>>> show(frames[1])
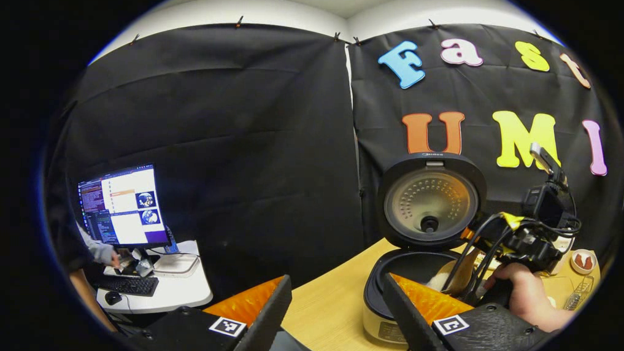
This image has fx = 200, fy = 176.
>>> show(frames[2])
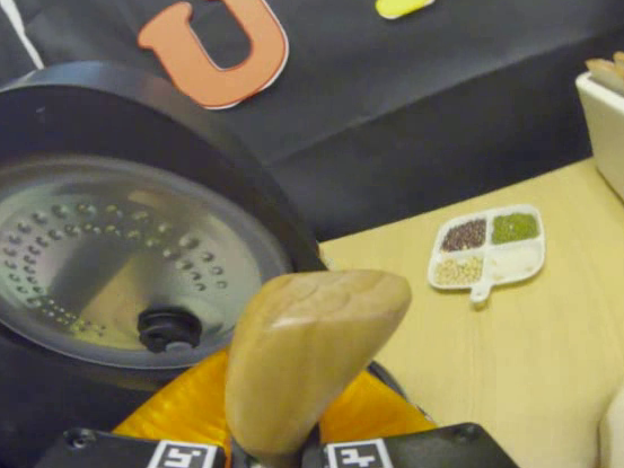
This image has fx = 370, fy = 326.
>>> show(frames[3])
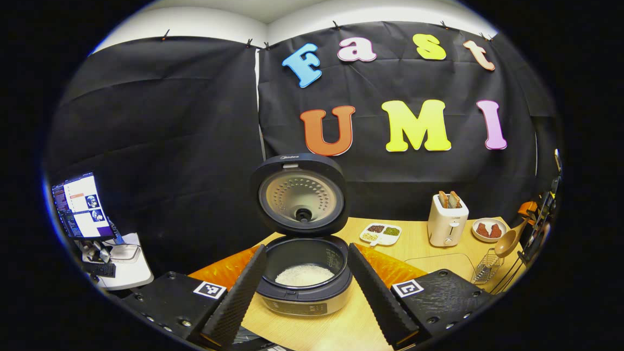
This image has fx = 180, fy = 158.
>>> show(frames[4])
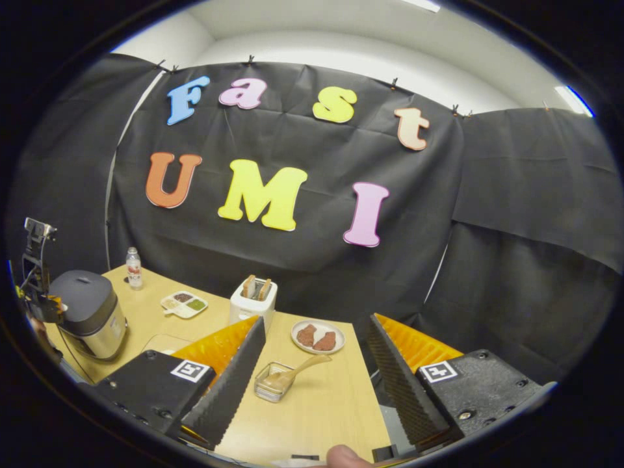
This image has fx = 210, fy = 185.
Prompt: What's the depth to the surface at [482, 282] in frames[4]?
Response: Approx. 654 millimeters

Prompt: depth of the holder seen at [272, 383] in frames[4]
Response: Approx. 348 millimeters

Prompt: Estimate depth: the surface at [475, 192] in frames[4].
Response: Approx. 808 millimeters

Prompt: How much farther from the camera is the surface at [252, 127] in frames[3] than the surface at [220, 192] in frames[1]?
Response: 212 millimeters

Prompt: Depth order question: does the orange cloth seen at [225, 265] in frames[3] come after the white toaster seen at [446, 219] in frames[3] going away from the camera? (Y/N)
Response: N

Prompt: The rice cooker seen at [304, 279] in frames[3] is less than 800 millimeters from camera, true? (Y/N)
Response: Y

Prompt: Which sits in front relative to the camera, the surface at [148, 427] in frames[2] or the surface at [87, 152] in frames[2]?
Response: The surface at [148, 427] in frames[2]

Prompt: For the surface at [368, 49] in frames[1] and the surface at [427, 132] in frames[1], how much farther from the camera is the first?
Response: Approx. 214 millimeters

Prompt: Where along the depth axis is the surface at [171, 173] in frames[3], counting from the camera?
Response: Approx. 654 millimeters

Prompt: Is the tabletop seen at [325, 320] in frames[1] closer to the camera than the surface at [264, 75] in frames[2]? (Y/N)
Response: Y

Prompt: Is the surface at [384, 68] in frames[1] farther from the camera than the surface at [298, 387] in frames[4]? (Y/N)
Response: Y

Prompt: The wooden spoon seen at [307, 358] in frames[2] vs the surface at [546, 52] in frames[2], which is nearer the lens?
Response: The wooden spoon seen at [307, 358] in frames[2]

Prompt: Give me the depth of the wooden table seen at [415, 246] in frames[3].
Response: Approx. 467 millimeters

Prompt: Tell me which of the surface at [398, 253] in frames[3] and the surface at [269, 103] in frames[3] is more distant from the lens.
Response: The surface at [269, 103] in frames[3]

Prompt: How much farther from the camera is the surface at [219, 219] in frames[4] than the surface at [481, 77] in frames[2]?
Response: 341 millimeters

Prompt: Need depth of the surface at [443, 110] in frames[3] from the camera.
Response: Approx. 590 millimeters

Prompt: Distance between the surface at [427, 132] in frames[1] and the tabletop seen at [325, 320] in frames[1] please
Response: Approx. 926 millimeters

